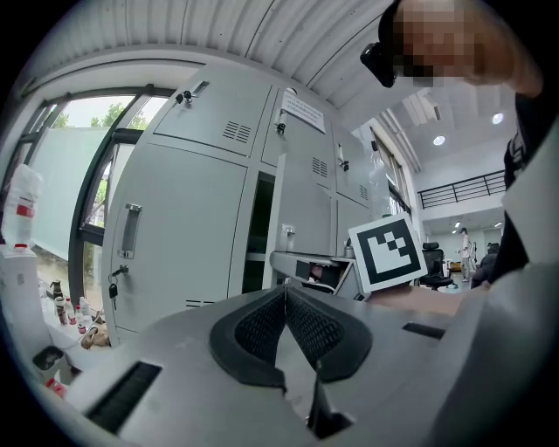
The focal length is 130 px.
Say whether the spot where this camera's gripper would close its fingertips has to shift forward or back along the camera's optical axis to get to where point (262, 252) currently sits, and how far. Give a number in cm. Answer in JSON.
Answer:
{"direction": "forward", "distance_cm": 18.8}

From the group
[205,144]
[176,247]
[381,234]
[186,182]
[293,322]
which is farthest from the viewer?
[205,144]

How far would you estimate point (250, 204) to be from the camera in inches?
11.82

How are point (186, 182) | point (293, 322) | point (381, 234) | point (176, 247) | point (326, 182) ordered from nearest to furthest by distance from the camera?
point (293, 322) < point (381, 234) < point (176, 247) < point (186, 182) < point (326, 182)

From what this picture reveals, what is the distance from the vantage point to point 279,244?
0.217 metres

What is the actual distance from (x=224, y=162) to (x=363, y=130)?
282.3 centimetres

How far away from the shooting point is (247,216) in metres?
0.294

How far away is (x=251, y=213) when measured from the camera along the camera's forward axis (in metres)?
0.299

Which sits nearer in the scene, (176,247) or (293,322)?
(293,322)

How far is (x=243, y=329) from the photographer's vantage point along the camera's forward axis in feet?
0.180

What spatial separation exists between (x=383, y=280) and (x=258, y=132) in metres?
0.430

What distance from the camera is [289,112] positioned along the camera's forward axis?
0.407 meters

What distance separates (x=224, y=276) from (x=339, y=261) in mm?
228

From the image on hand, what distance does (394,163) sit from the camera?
3928 millimetres

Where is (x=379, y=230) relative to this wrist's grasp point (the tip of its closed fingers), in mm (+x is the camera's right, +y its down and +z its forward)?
(88, -46, 1)

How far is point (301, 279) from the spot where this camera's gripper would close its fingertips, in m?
0.052

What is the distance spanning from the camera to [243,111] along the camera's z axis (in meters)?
0.322

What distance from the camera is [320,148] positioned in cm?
45.5

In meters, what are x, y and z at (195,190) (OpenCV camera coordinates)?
(-0.182, -0.069, 0.247)

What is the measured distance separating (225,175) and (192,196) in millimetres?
88

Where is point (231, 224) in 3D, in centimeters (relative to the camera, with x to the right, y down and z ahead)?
(-10.7, 0.3, 27.5)

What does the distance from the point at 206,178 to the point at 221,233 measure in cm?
12.7

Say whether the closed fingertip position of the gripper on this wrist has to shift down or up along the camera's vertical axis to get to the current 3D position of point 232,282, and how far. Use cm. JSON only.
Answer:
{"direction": "down", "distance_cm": 7.3}

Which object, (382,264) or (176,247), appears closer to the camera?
(382,264)

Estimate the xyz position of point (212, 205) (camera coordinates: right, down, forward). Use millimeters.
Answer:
(-146, -38, 261)

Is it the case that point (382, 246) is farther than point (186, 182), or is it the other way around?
point (186, 182)

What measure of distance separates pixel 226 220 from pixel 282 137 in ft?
1.020
